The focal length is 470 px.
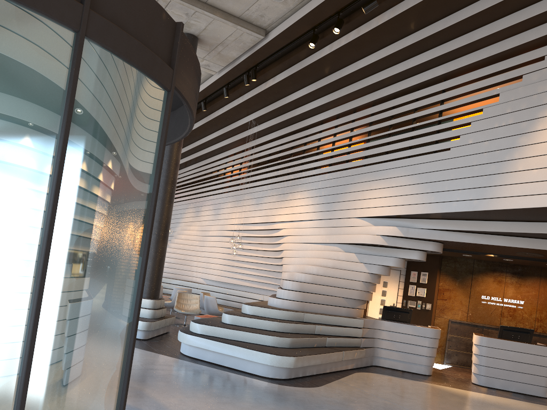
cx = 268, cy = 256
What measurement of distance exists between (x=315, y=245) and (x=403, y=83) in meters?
3.75

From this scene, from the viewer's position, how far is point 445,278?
11120 mm

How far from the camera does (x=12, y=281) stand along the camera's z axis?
1.91 metres

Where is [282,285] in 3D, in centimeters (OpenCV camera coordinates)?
(29, 61, 957)

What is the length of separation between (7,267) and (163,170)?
7.59m

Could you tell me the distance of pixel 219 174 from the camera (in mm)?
16253

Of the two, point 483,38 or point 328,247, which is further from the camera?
point 328,247

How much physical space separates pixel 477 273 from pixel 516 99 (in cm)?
508

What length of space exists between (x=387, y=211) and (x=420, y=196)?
0.77m

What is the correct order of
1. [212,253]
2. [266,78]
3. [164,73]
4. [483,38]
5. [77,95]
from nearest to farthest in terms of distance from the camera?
[77,95] < [164,73] < [483,38] < [266,78] < [212,253]

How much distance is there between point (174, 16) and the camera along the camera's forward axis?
876 cm

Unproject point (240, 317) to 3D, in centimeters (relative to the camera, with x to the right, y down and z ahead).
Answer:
(-46, 104, 798)

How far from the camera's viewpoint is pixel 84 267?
2.16 metres

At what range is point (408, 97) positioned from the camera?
344 inches

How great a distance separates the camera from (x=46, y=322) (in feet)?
6.67

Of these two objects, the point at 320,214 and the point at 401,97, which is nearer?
the point at 401,97

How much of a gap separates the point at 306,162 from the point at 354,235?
297cm

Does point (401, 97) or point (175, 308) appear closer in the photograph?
point (401, 97)

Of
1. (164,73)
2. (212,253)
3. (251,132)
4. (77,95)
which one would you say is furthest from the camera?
(212,253)

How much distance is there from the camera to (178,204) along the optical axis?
19059mm

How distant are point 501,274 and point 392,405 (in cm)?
611

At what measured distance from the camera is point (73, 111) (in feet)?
6.72

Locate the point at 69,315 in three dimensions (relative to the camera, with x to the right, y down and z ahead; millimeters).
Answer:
(-893, 270, 2122)
